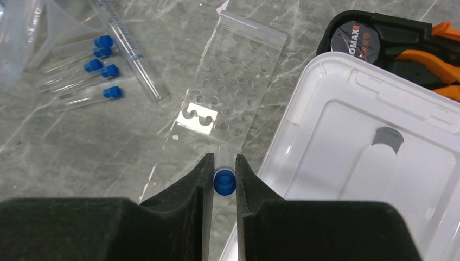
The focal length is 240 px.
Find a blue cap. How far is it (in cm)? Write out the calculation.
Location: (224, 178)
Endpoints: (224, 168), (224, 195)
Size in the image = 195 − 168 = 27 px
Actual size ≈ 1.4 cm
Depth = focal length × actual size / size in the image = 240 × 1.4 / 27 = 12.4 cm
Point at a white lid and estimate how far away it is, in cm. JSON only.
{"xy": [325, 163], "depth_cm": 24.1}
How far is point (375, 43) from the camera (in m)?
0.25
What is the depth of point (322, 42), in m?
0.25
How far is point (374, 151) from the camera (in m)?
0.24
